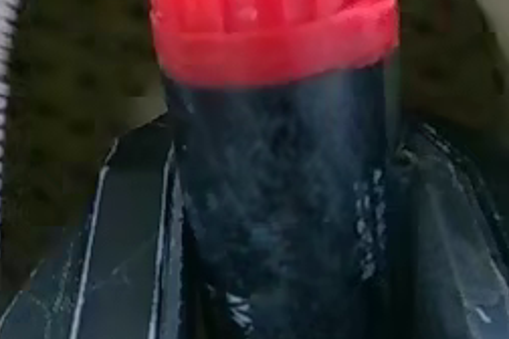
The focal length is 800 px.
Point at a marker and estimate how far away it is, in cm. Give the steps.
Location: (275, 25)
Endpoints: (166, 84), (394, 51)
Size in the image = √((394 - 166)² + (84 - 51)²) = 230 px
Actual size ≈ 2.0 cm
Distance = focal length · actual size / size in the image = 800 · 2.0 / 230 = 7.0 cm
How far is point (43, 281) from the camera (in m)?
0.067
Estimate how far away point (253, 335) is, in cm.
7.2
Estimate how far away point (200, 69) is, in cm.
6.8
